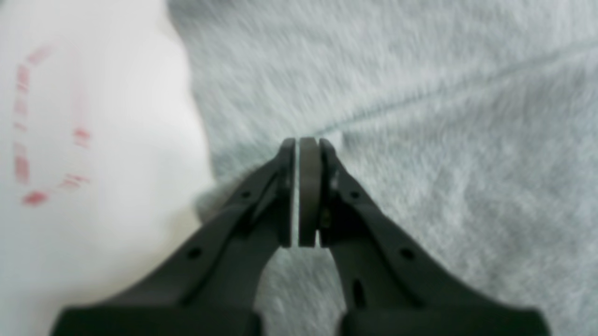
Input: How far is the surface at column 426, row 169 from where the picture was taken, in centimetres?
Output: 11.9
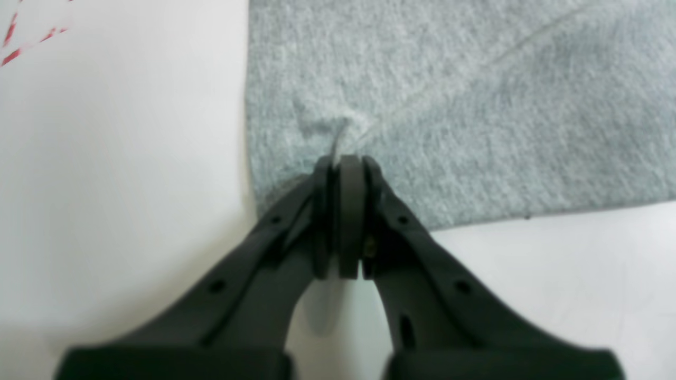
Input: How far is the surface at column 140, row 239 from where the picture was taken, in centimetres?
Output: 13.7
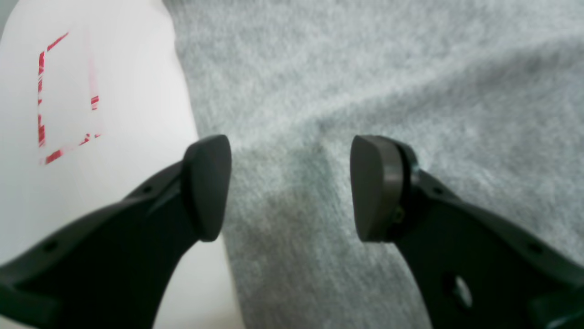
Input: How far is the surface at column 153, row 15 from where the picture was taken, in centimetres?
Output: 24.1
